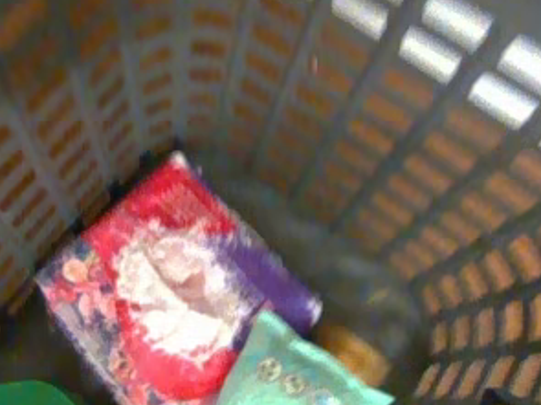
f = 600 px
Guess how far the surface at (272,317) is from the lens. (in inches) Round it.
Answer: 14
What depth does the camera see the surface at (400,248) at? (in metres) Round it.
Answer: 0.39
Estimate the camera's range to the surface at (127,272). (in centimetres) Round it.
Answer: 34
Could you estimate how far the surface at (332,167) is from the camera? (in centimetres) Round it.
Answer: 37
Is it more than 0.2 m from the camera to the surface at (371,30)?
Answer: Yes
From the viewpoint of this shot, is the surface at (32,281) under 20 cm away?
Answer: No
